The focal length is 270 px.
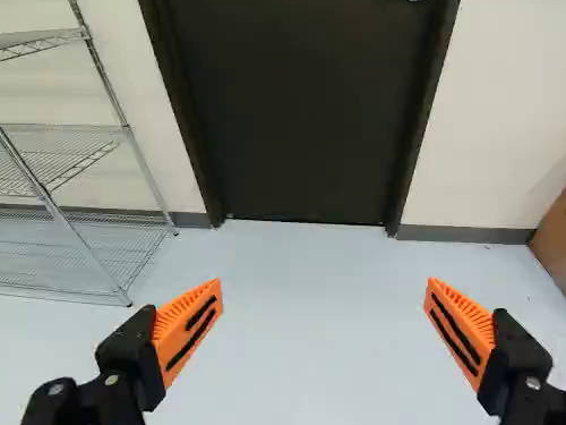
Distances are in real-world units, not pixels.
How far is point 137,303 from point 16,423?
43.9cm

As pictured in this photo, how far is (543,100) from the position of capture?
0.82 meters

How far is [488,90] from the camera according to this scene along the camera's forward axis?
846 millimetres

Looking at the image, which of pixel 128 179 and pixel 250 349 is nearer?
pixel 250 349

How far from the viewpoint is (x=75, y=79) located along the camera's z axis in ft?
3.61

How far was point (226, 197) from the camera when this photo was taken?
1438 mm

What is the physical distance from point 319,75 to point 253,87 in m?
0.26

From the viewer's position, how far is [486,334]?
0.11 meters

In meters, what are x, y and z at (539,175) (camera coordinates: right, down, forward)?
(1.033, -0.153, 0.967)

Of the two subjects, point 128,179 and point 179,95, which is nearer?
point 179,95

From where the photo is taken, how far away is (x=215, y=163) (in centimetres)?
132.6

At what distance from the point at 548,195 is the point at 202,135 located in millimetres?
1504

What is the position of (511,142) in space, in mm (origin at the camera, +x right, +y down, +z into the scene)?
(859, -267, 924)

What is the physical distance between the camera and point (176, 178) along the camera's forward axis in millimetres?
1340

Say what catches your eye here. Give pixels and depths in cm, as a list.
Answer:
- dark door (297, 77): 103.2 cm

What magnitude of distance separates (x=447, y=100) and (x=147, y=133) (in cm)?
118.0

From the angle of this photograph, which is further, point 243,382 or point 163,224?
point 163,224

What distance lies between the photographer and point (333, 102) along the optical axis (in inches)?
41.71
